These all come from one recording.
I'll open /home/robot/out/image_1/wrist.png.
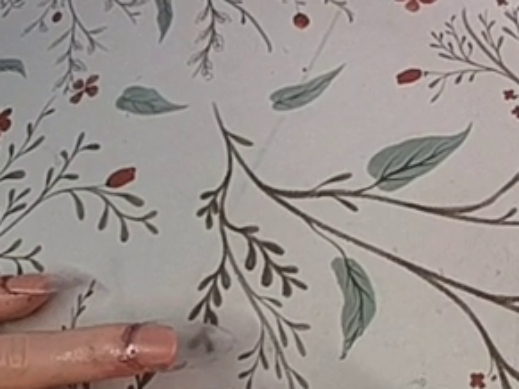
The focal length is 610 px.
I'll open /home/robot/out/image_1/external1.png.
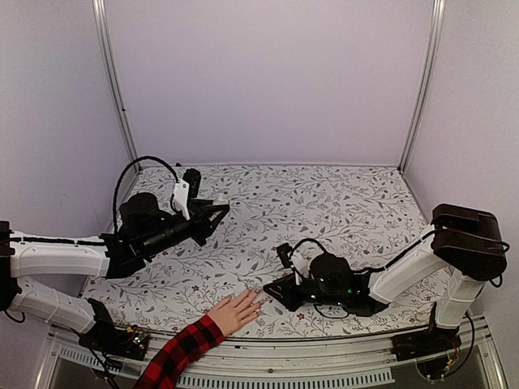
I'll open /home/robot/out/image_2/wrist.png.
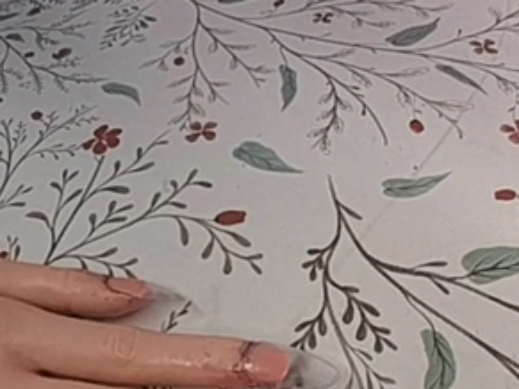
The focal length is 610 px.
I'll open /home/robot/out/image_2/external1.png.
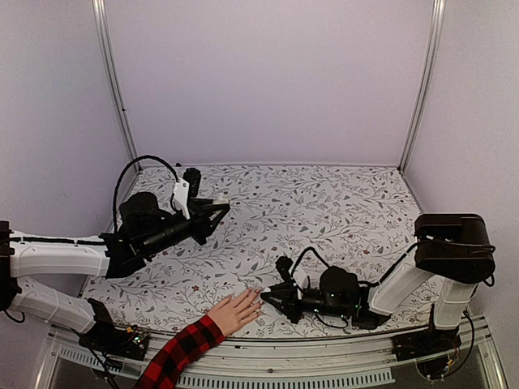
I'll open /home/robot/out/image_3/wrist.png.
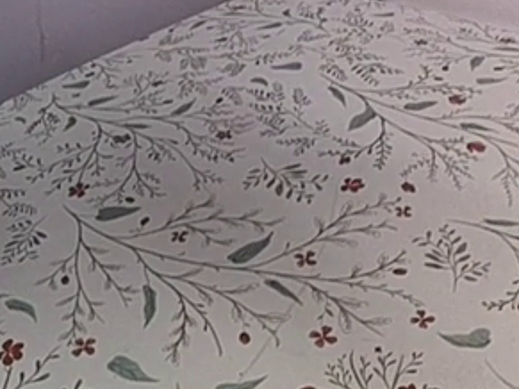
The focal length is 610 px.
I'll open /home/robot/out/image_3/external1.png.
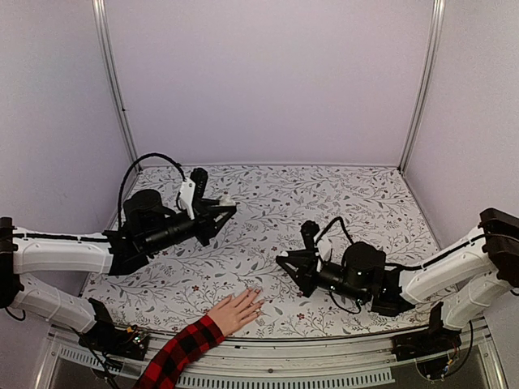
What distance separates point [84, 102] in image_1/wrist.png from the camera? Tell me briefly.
Looks like 230 millimetres.
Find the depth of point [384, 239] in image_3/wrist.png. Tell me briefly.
373 millimetres.
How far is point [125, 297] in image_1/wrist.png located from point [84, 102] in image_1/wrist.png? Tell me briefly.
They're about 91 millimetres apart.
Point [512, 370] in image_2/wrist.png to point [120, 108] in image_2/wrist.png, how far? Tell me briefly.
Somewhere around 207 millimetres.
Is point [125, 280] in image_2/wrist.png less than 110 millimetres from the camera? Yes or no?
No.
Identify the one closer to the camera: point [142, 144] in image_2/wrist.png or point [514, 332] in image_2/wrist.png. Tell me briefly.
Point [514, 332] in image_2/wrist.png is the nearer one.
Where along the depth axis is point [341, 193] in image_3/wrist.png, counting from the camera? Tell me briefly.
Estimated at 416 millimetres.
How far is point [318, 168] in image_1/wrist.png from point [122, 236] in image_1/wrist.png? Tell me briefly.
Approximately 65 millimetres.
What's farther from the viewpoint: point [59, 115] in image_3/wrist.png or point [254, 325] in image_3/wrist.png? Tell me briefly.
It would be point [59, 115] in image_3/wrist.png.
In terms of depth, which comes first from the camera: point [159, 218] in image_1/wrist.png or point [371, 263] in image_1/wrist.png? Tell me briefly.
Point [371, 263] in image_1/wrist.png sits closer.
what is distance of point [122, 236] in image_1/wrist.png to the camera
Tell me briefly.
190 millimetres, roughly.
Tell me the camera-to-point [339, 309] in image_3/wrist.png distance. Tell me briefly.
331 millimetres, roughly.
